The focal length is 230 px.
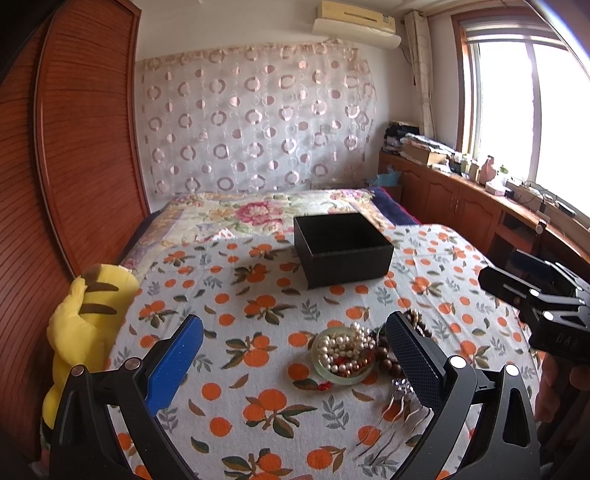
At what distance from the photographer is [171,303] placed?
291 mm

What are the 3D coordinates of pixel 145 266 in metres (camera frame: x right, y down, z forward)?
(-0.533, 0.054, 0.684)

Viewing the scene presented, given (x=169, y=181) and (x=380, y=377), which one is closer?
(x=380, y=377)

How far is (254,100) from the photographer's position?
170.4 cm

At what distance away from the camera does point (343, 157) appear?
6.883ft

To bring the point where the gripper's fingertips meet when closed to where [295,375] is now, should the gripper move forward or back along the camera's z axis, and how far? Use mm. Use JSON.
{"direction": "forward", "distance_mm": 78}

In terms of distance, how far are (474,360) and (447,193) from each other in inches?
61.32

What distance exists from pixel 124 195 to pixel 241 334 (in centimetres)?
110.8

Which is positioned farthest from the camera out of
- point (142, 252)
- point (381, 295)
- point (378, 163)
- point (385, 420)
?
point (378, 163)

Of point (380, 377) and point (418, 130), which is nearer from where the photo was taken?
point (380, 377)

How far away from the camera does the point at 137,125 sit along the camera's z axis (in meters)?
1.540

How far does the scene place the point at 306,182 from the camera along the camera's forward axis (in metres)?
2.214

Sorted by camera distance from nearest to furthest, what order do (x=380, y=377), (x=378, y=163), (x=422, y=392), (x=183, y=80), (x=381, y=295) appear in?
(x=422, y=392), (x=380, y=377), (x=381, y=295), (x=183, y=80), (x=378, y=163)

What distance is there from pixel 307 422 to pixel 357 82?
96.34 inches

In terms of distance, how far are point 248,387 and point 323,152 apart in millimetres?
2193

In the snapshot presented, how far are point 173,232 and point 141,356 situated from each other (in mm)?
858

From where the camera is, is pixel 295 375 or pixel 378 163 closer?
pixel 295 375

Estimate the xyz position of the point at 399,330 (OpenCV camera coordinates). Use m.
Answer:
(0.049, 0.037, 0.093)

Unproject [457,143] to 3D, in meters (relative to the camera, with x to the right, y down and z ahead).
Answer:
(1.466, -0.966, 1.482)

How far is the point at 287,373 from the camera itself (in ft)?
0.690

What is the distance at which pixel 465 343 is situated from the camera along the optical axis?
216 mm

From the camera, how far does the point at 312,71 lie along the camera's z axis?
1610 mm

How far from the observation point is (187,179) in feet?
6.438

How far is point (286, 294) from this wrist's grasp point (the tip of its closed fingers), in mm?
185

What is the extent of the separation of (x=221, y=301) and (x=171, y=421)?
17.9 cm

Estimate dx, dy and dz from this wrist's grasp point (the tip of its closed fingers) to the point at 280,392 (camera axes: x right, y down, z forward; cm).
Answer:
(-1.4, 10.4, 6.2)

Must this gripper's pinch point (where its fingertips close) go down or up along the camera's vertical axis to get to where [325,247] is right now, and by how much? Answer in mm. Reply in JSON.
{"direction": "up", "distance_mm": 42}
